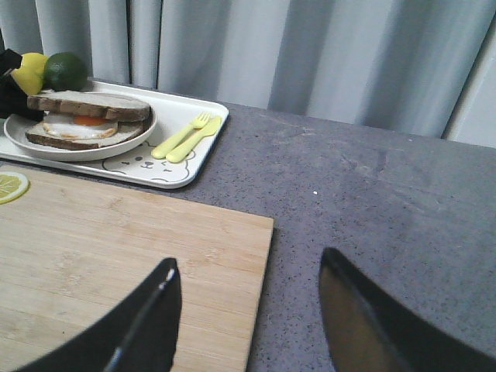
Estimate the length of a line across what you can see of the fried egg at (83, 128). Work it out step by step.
True span ≈ 9.6 cm
Edges: (42, 124), (115, 132)
Span in pixels = √((115 - 42)² + (132 - 124)²) = 73 px
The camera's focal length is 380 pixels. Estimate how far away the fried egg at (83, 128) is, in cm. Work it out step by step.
Distance = focal length × true span / span in pixels = 380 × 9.6 / 73 = 50.0 cm
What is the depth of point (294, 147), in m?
0.605
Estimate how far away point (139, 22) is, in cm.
68.4
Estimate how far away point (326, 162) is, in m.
0.576
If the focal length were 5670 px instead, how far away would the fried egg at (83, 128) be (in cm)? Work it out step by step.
Distance = focal length × true span / span in pixels = 5670 × 9.6 / 73 = 745.6 cm
